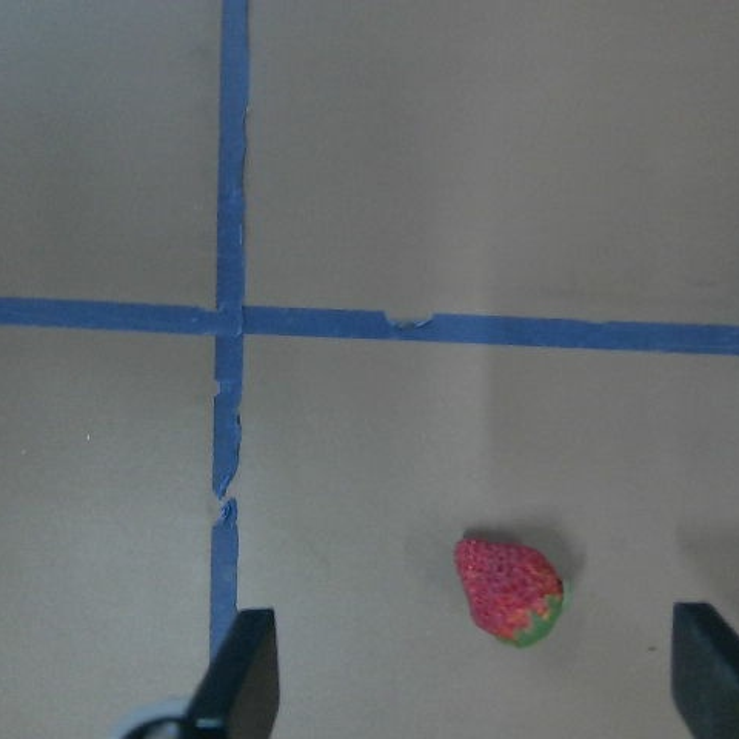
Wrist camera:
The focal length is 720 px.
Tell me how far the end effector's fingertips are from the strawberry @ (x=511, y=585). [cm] 6.7
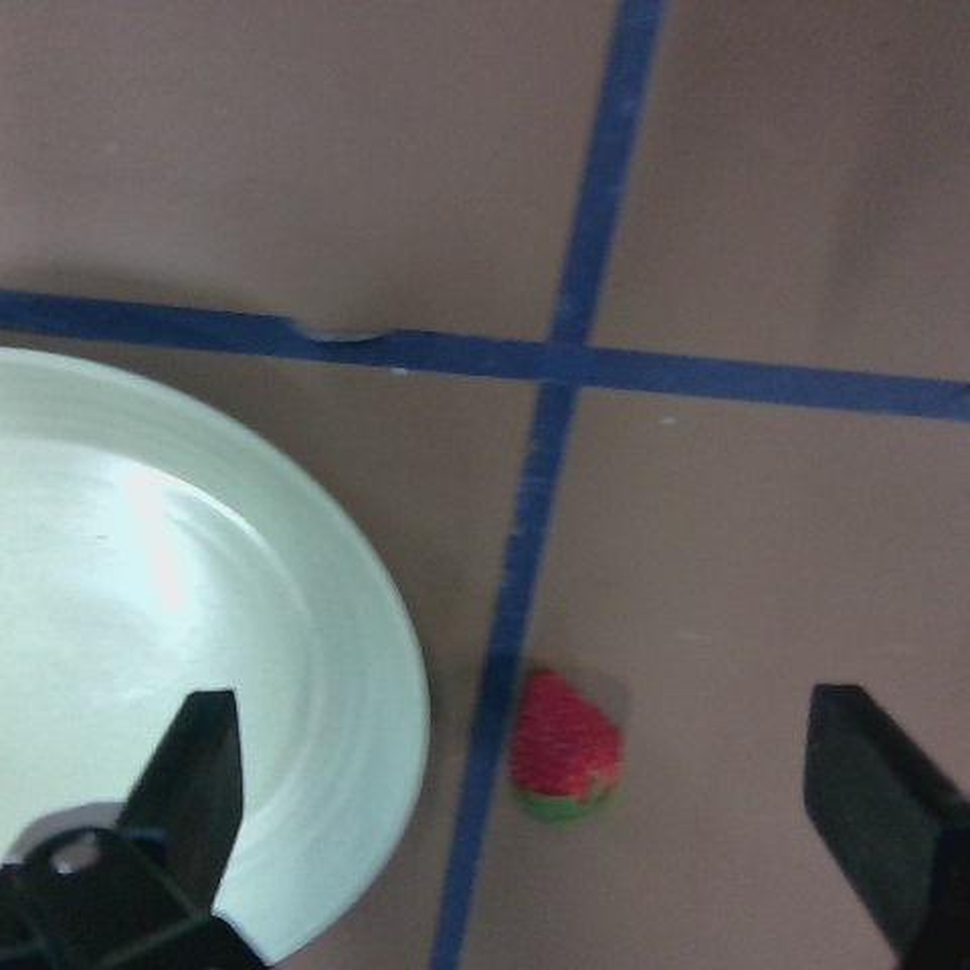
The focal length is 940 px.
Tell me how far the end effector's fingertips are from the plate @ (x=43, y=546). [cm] 13.2
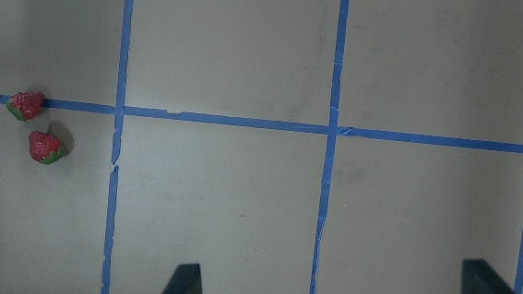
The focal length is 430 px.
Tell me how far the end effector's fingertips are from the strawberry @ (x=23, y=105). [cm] 43.5
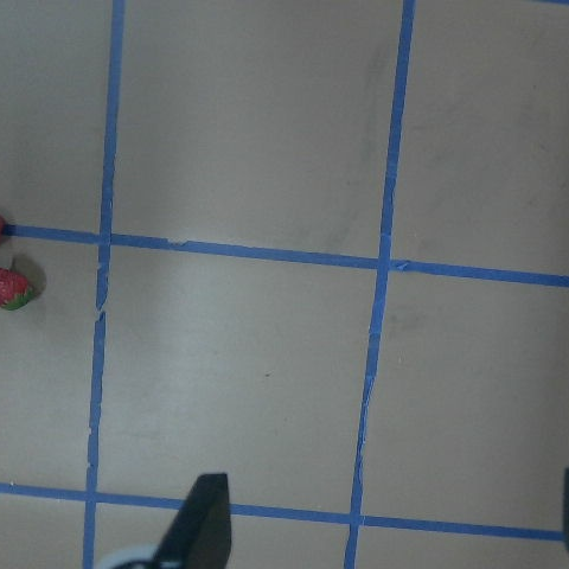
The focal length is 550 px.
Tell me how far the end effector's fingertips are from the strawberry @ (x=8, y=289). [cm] 41.7
